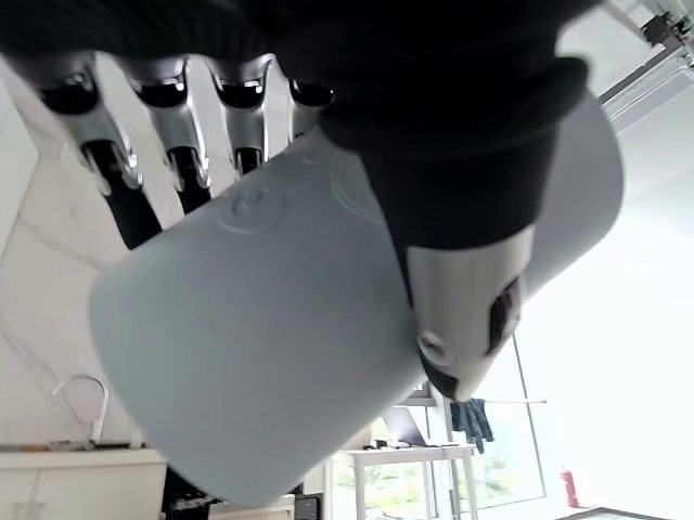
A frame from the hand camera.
The distance from the camera to point (202, 272) is 9.5 cm.
For point (378, 200) versus point (439, 382), closer to the camera is point (378, 200).
The distance between the lens and point (229, 282) is 9.4 cm.
